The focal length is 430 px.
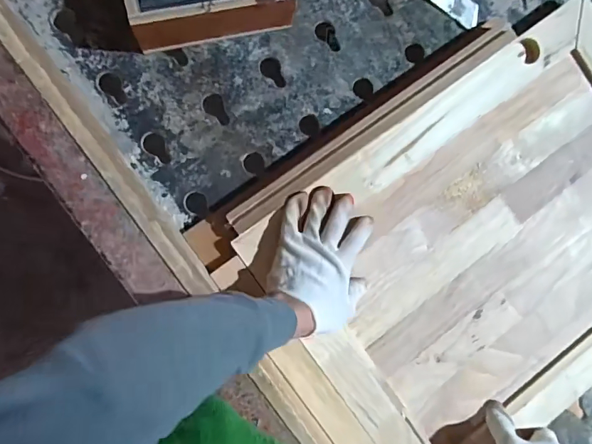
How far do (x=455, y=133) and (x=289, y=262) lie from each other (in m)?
0.274

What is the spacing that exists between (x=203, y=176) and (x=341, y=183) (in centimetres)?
17.1

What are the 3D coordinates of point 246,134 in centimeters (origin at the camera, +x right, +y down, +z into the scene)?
(-6.2, -11.0, 54.2)

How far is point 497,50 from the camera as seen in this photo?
55.3cm

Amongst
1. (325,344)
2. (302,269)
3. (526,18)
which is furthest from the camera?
(526,18)

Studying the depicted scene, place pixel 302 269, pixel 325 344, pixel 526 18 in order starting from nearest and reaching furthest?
pixel 302 269 → pixel 325 344 → pixel 526 18

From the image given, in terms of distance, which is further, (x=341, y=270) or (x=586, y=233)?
(x=586, y=233)

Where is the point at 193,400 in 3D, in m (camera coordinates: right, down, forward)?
(-0.069, 0.121, 0.286)

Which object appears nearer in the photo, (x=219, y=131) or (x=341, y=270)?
(x=341, y=270)

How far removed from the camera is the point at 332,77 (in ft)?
1.827

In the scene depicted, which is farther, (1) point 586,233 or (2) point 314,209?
(1) point 586,233

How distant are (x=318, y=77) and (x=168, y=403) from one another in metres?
0.432

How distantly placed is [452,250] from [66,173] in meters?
0.448

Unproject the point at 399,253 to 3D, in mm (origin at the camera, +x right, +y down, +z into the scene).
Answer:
(132, 41, 543)

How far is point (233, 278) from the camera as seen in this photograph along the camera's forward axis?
0.502 metres

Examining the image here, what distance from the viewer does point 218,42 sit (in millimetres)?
534

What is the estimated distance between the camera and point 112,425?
0.632ft

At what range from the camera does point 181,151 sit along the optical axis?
1.735 ft

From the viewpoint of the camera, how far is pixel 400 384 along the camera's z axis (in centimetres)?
53.6

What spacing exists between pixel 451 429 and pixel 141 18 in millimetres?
611

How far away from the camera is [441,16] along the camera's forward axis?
1.886ft

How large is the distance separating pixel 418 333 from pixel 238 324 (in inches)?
11.76

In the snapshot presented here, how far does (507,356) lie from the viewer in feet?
1.790
